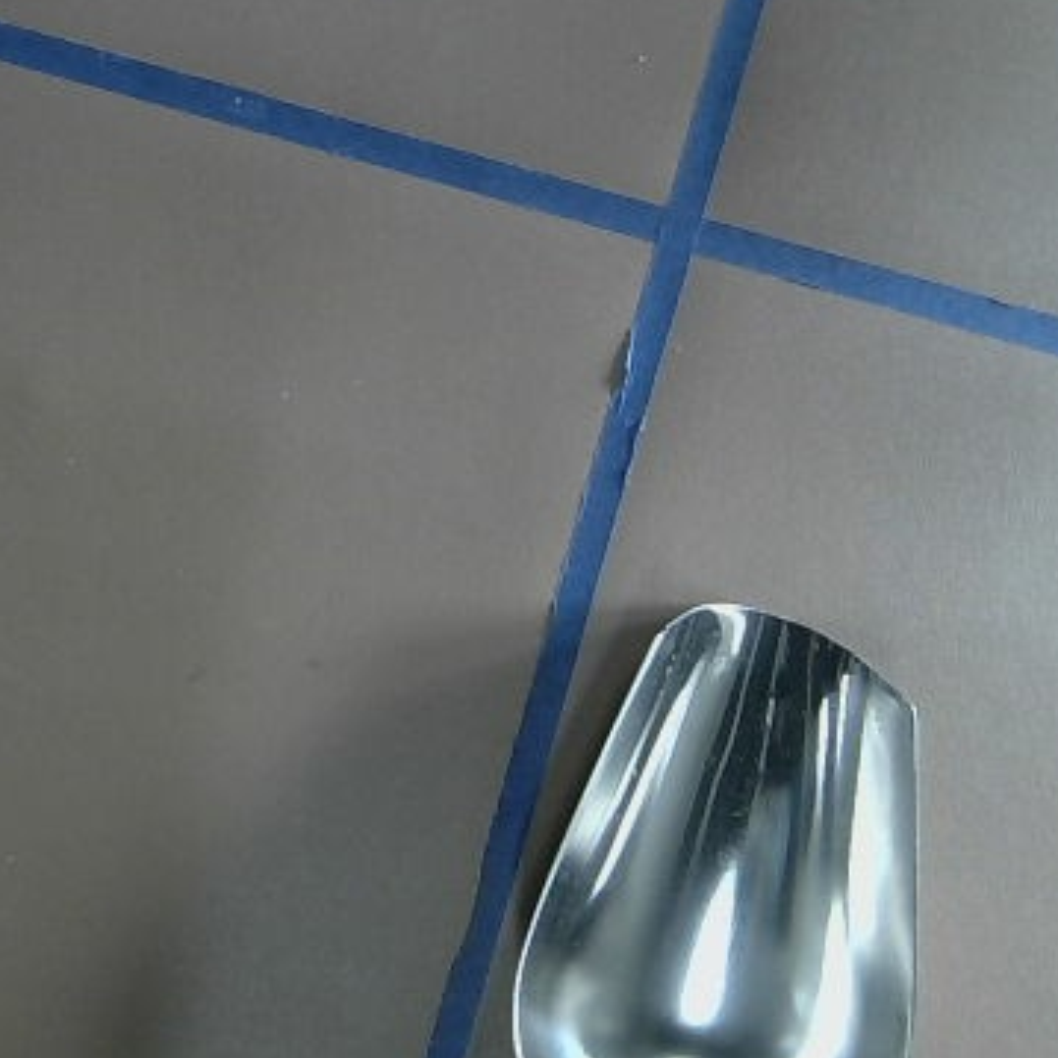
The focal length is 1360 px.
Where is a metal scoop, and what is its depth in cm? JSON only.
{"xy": [711, 1003], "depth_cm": 34.4}
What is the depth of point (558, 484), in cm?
36.4
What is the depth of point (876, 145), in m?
0.363
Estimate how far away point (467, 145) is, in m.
0.362
